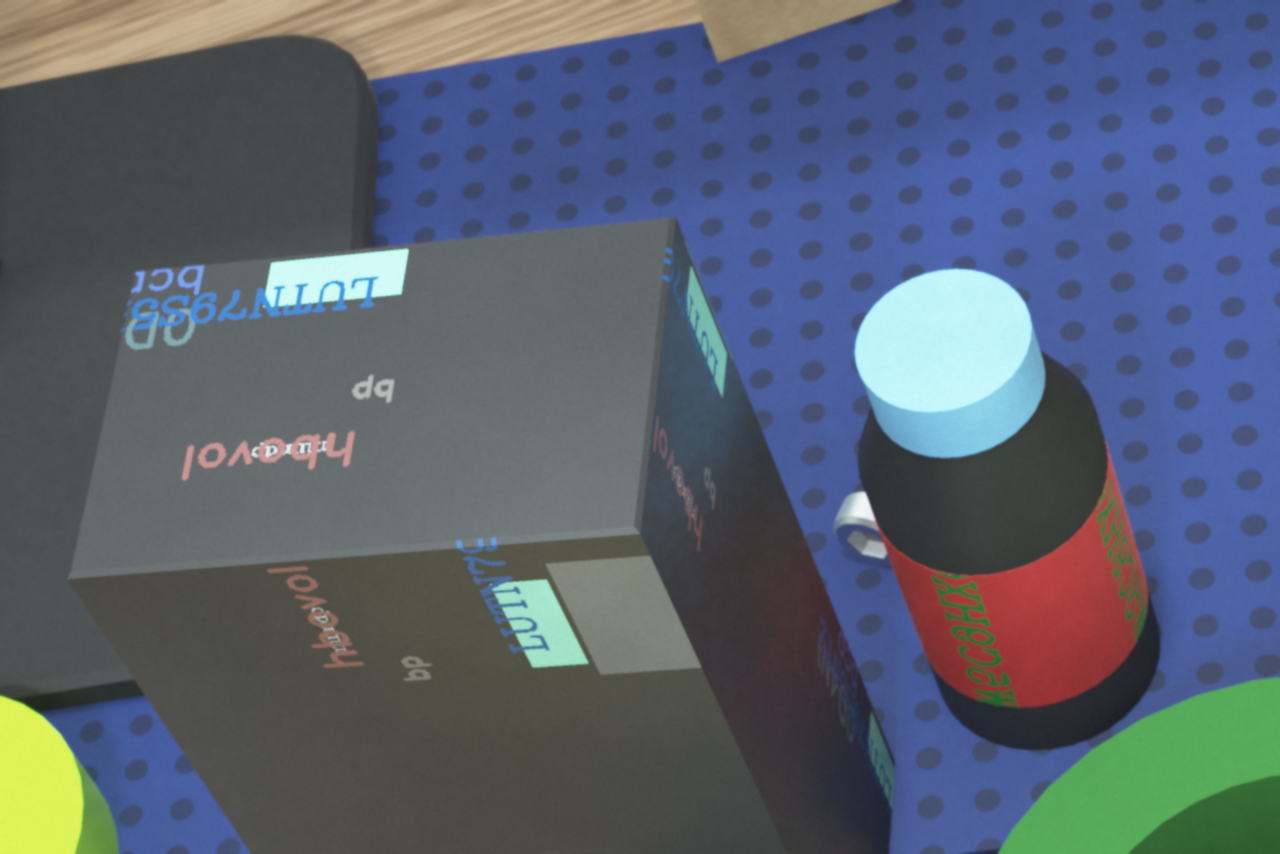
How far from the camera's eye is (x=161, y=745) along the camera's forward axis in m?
0.769

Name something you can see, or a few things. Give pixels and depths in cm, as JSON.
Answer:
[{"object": "bottle", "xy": [1001, 516], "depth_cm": 66.0}]

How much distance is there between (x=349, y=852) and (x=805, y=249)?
20.6cm

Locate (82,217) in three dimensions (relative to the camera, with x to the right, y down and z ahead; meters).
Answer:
(-0.122, -0.046, 0.849)

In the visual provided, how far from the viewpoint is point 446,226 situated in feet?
2.731

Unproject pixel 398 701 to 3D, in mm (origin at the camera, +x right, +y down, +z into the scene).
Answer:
(-38, 43, 607)

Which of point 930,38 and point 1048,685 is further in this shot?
point 930,38

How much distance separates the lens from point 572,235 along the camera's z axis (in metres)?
0.601

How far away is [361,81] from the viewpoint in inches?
33.57

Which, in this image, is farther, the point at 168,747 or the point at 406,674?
the point at 168,747

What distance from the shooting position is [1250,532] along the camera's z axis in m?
0.731

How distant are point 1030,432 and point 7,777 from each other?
0.220m

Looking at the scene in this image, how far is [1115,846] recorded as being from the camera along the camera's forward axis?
64.5 cm

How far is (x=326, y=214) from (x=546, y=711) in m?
0.248

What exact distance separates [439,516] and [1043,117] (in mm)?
269

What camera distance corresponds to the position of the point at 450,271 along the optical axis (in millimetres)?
603

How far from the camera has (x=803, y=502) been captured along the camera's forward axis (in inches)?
30.03

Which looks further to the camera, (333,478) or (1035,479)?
(1035,479)
